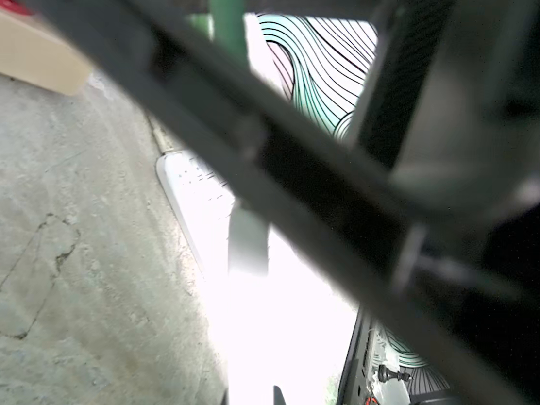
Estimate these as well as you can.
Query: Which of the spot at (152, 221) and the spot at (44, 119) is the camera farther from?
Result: the spot at (152, 221)
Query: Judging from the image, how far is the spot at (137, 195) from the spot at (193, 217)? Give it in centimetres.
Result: 4.6 centimeters
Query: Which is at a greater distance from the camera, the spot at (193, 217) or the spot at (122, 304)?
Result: the spot at (193, 217)
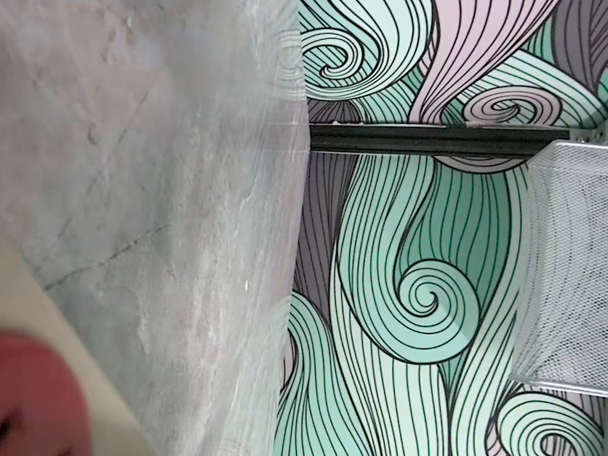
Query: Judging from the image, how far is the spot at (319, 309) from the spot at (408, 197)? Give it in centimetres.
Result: 20.3 centimeters
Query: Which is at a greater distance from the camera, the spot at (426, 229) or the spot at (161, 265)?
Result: the spot at (426, 229)
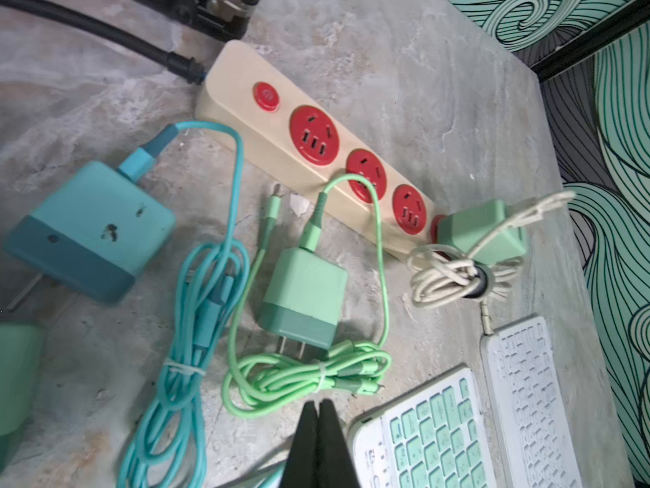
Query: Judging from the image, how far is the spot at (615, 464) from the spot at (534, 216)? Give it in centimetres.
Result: 49.1 centimeters
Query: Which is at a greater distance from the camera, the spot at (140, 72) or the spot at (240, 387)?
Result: the spot at (140, 72)
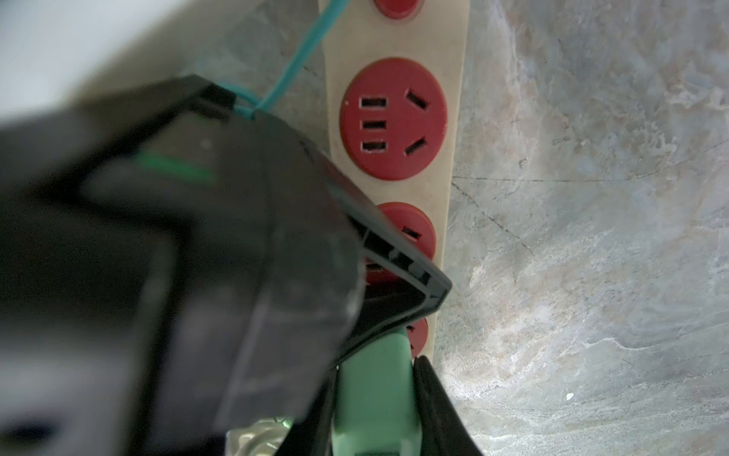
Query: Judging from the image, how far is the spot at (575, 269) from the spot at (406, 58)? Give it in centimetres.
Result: 16.7 centimeters
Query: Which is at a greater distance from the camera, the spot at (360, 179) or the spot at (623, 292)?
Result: the spot at (623, 292)
